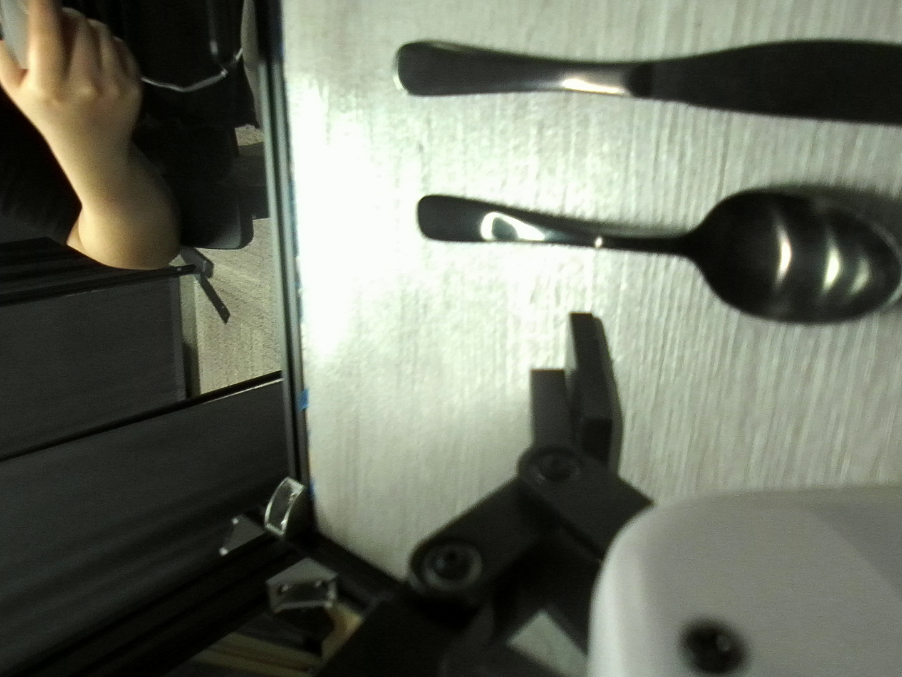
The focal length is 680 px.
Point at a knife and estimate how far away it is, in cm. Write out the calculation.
Position in the image: (847, 81)
Opposite edges: (757, 113), (761, 44)
Apparent span = sqrt((761 - 757)^2 + (113 - 44)^2) = 69 px
True span ≈ 1.9 cm
Depth = focal length * true span / apparent span = 680 * 1.9 / 69 = 18.7 cm
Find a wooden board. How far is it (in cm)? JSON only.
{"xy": [767, 405], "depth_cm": 22.1}
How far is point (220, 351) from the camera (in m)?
2.143
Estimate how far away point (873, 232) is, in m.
0.185
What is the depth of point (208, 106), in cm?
73.6
